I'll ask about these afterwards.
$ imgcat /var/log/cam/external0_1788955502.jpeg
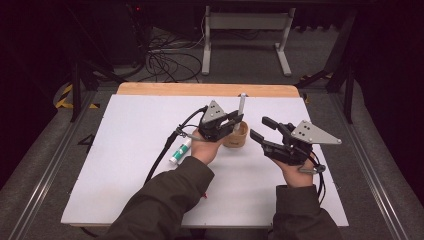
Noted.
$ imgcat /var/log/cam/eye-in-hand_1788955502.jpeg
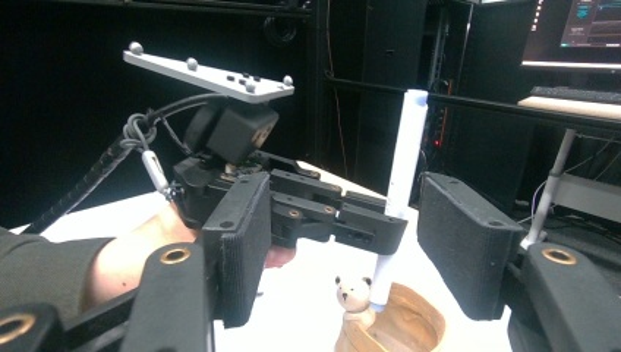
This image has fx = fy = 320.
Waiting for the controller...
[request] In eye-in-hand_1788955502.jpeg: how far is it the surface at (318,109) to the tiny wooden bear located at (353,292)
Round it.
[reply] around 1.4 meters
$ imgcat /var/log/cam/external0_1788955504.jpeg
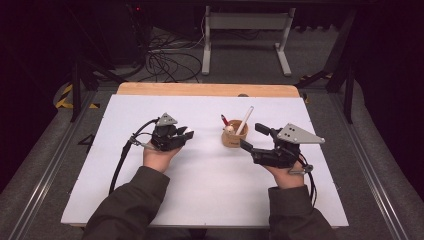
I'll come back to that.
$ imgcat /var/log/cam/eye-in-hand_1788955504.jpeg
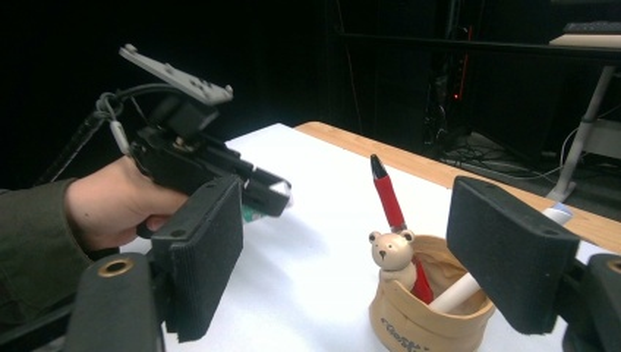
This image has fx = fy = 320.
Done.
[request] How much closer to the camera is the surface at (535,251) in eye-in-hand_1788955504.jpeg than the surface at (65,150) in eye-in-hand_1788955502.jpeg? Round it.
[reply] 1.0 meters
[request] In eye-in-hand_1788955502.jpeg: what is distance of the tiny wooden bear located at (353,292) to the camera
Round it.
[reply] around 0.2 meters
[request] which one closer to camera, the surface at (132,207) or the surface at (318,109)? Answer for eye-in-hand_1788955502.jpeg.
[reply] the surface at (132,207)
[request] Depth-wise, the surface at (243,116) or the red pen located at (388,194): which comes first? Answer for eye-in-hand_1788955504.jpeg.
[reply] the red pen located at (388,194)
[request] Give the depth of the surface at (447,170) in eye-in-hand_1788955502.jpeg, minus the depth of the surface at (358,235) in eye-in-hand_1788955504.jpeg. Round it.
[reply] 1.8 meters
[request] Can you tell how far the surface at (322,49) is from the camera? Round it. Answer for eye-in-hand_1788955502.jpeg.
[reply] around 1.5 meters
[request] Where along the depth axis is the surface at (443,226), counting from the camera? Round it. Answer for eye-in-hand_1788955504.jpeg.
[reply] around 0.4 meters
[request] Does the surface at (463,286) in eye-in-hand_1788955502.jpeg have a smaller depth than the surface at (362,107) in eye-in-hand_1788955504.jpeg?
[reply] yes
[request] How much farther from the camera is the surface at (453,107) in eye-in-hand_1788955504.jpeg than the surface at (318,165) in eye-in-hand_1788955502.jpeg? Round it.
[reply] 0.4 meters
